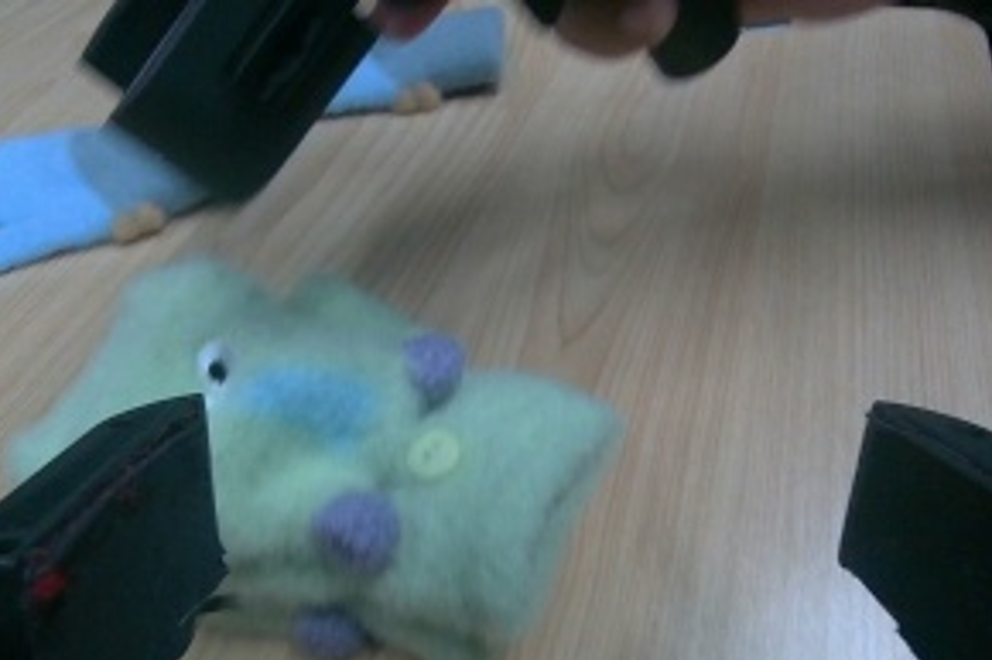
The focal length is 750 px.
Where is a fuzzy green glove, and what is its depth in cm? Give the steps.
Location: (408, 466)
Endpoints: (94, 362), (552, 579)
Size in pixels = sqrt((552 - 94)^2 + (579 - 362)^2) = 507 px
True size ≈ 10.6 cm
Depth = focal length * true size / size in pixels = 750 * 10.6 / 507 = 15.7 cm
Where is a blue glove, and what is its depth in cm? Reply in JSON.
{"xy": [15, 200], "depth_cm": 27.3}
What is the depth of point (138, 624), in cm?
8.1
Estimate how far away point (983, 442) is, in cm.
7.8
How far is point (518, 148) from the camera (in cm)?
28.4
